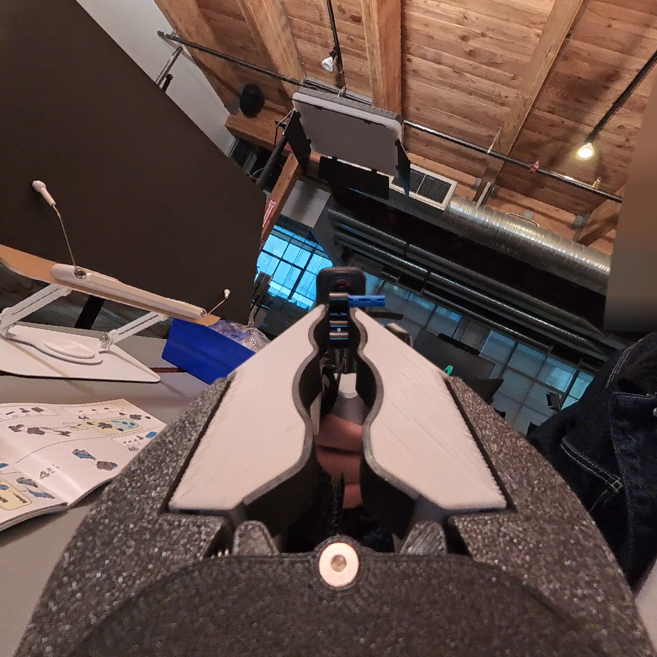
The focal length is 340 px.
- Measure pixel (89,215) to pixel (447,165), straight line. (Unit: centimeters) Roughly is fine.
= 465
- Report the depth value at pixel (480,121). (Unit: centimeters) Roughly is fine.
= 343
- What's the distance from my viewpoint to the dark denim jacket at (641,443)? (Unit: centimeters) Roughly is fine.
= 27
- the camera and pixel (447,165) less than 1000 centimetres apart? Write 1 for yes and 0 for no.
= 1
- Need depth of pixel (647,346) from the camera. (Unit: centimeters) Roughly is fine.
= 32
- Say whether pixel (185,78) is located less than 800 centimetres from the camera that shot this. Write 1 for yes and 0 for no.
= 1
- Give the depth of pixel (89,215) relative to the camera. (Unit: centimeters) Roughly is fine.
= 41
